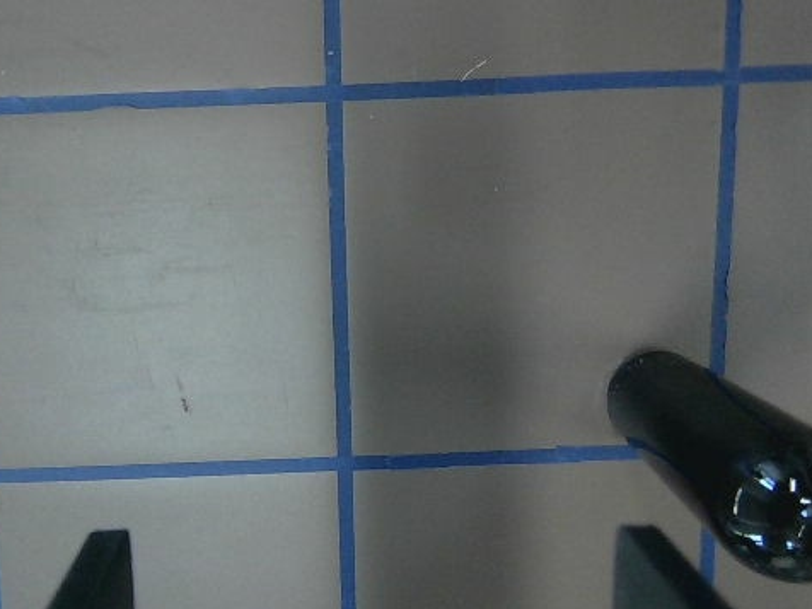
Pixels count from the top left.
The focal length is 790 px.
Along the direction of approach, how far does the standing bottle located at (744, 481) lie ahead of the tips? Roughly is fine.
19 centimeters
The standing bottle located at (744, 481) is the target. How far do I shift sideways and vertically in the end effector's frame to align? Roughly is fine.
19 centimeters right, 6 centimeters down
